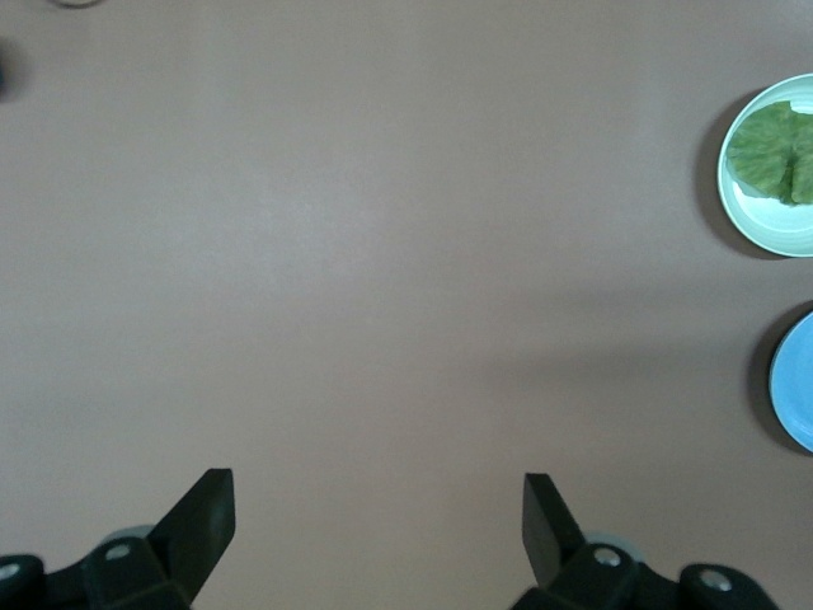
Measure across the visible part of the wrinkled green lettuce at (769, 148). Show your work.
True size ≈ 10.0 cm
Endpoints: (769, 104), (769, 196)
Apparent size = 196 - 104 = 92 px
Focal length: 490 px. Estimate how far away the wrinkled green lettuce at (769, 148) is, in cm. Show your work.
Depth = focal length · true size / apparent size = 490 · 10.0 / 92 = 53.3 cm
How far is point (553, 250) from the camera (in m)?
0.588
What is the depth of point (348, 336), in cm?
61.1
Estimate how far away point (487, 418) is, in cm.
61.3
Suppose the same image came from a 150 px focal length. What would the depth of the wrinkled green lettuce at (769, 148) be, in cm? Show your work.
Depth = focal length · true size / apparent size = 150 · 10.0 / 92 = 16.3 cm
